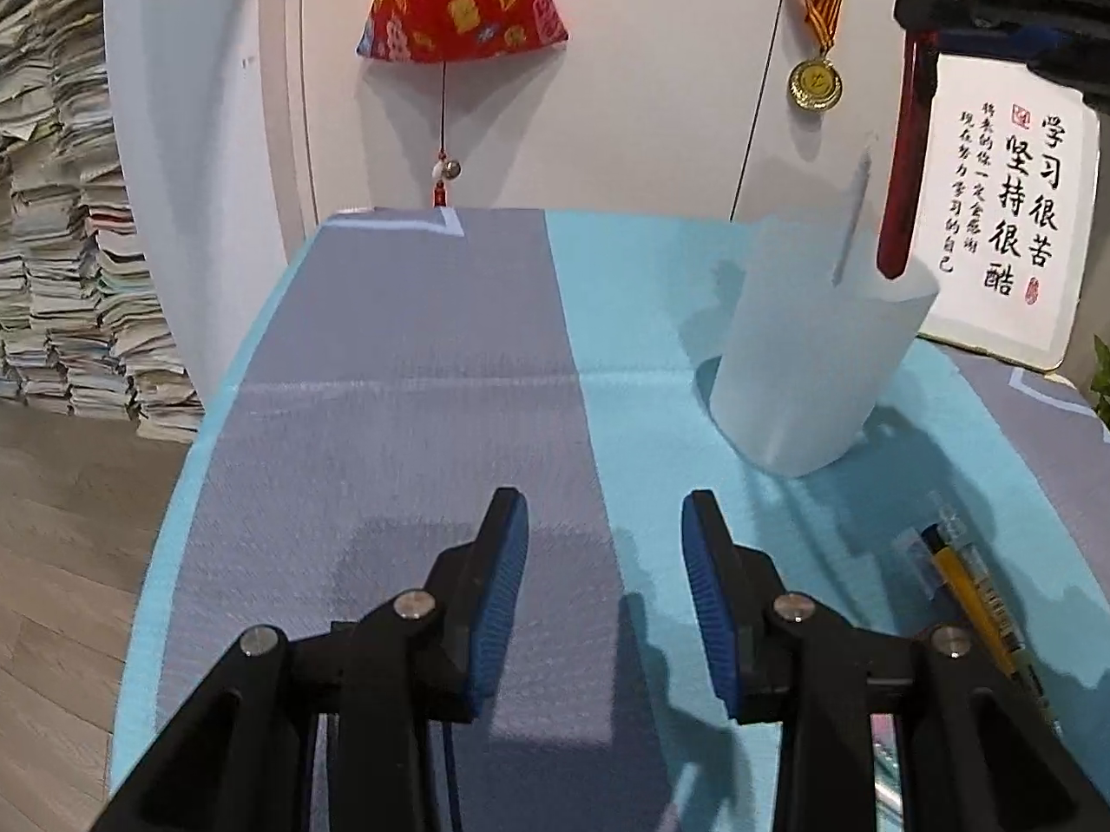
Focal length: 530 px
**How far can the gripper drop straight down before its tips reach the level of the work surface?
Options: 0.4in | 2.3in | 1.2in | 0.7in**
2.3in

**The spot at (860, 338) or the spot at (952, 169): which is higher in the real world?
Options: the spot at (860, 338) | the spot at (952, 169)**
the spot at (952, 169)

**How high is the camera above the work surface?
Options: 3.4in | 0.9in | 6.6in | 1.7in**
6.6in

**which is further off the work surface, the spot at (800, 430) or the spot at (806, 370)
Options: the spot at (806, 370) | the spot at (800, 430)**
the spot at (806, 370)

